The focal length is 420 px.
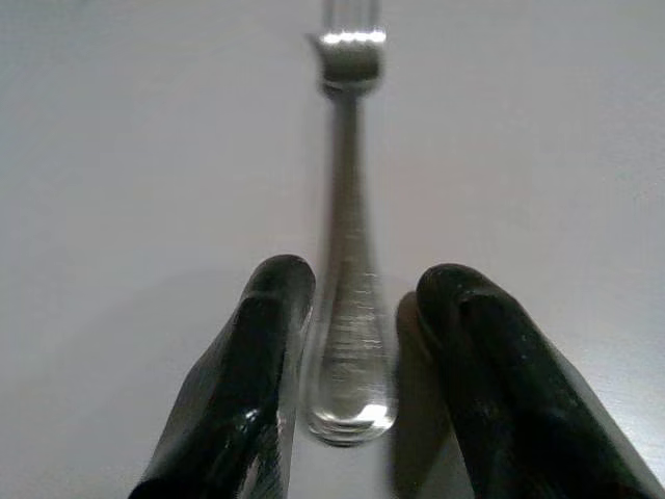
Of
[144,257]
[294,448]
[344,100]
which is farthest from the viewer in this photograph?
[344,100]

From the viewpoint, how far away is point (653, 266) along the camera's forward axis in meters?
0.107

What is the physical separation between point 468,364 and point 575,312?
0.152ft

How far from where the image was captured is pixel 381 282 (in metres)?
0.109

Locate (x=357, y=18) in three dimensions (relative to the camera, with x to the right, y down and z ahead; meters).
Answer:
(0.010, -0.089, 0.165)

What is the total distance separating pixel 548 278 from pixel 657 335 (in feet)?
0.086

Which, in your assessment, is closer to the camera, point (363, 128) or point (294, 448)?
point (294, 448)

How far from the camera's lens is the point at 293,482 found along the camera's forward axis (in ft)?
0.269

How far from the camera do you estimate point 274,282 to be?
0.292ft

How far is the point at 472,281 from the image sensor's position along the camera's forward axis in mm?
91

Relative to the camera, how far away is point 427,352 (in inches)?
3.80

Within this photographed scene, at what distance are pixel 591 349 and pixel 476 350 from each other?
45mm

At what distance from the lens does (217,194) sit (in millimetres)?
125

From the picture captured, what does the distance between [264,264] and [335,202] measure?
29 mm

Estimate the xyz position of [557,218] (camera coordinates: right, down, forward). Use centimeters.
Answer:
(6.2, -0.7, 11.6)

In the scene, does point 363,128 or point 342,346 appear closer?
point 342,346

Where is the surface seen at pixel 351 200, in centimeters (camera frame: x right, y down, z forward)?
(0.5, -1.2, 11.8)

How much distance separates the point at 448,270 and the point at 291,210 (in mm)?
46

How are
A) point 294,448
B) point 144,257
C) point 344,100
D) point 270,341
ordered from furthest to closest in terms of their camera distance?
point 344,100
point 144,257
point 294,448
point 270,341

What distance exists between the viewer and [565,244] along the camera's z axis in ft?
0.366

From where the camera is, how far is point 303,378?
9.8 centimetres

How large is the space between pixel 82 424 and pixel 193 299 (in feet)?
0.117
